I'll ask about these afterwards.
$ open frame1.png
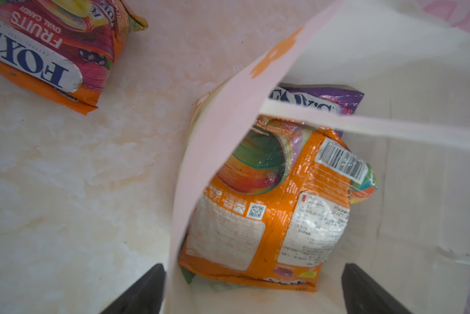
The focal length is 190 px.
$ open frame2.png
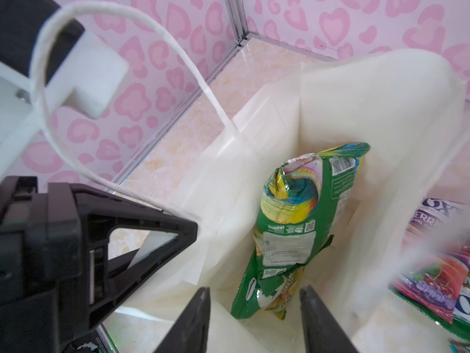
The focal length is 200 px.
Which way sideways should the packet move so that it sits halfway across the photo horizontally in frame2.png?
Left

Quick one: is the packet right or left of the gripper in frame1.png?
Left

